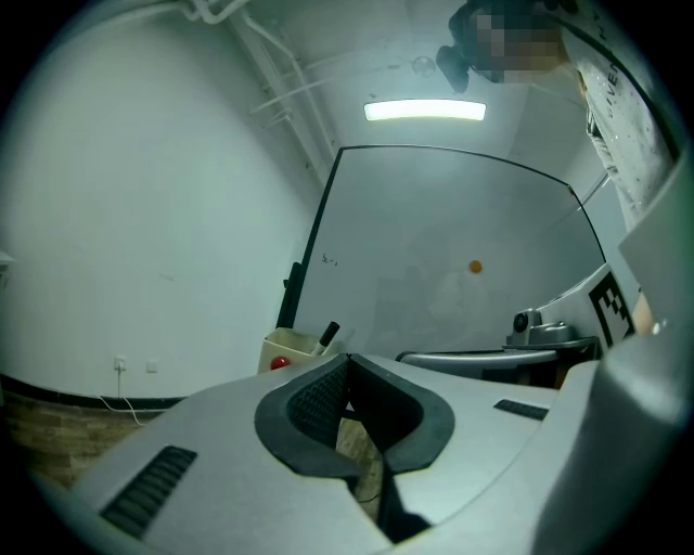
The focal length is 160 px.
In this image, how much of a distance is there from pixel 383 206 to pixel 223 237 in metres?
1.572

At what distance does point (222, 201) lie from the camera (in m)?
1.266

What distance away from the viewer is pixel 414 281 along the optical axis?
14.48 inches

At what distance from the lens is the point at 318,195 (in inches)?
109.59

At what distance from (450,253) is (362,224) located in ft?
0.809

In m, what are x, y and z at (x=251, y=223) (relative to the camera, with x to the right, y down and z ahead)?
(-1.069, -0.582, 1.608)

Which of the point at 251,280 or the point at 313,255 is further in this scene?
the point at 251,280

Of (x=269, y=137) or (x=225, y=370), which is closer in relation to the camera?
(x=225, y=370)

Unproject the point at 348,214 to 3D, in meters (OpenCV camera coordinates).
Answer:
(0.002, -0.186, 0.468)

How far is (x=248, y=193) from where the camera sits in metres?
1.524

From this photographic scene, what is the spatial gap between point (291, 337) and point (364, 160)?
0.650m

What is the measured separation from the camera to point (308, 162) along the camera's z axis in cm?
228.3

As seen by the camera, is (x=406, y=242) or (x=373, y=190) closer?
(x=406, y=242)

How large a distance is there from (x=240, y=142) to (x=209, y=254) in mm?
1242

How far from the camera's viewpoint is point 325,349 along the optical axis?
26.6 centimetres

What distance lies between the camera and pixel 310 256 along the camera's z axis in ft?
1.425

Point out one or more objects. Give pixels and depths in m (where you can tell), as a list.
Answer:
- marker (328,333): 0.254 m
- fluorescent ceiling strip (425,110)

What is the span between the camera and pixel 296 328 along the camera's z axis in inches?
14.64
